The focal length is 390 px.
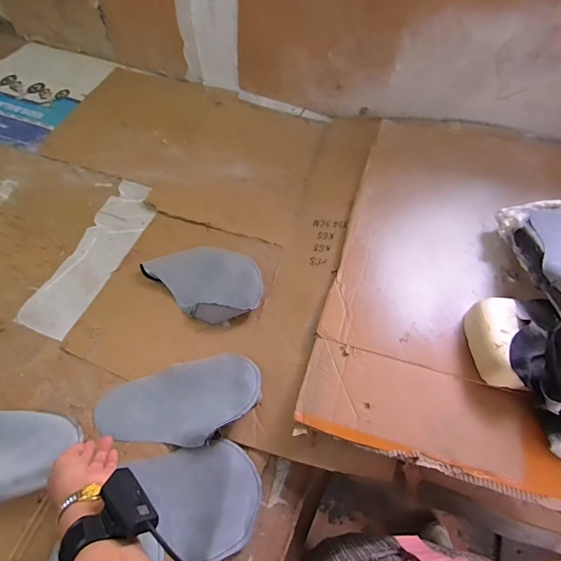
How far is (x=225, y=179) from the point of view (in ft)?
3.20

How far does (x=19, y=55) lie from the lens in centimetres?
122.7

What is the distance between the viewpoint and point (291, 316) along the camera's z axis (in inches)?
29.68

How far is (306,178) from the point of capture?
966mm

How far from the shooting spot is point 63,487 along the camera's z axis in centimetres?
46.1

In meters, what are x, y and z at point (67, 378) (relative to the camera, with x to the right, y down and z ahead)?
(-0.388, 0.177, 0.707)

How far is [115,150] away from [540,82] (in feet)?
3.36

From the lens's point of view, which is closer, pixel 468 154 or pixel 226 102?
pixel 468 154

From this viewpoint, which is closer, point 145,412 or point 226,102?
point 145,412

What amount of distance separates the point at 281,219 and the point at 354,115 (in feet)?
1.28

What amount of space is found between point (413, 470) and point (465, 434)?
96mm

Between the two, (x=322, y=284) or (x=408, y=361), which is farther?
(x=322, y=284)

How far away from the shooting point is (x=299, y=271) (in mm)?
808

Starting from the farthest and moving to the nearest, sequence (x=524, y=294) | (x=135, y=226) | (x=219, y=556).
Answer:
1. (x=135, y=226)
2. (x=524, y=294)
3. (x=219, y=556)

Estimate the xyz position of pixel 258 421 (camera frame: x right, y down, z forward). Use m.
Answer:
(-0.037, 0.242, 0.668)

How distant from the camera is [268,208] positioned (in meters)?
0.92

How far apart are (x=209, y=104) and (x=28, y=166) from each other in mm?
502

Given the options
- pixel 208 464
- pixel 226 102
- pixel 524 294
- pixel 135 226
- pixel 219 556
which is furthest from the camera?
pixel 226 102

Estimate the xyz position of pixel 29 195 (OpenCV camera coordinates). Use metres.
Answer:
(-0.597, -0.202, 0.914)

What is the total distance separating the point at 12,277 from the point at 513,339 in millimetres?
939

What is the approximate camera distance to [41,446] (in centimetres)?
61.4

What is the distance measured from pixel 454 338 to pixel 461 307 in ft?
0.21

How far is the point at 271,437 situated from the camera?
65.1 centimetres
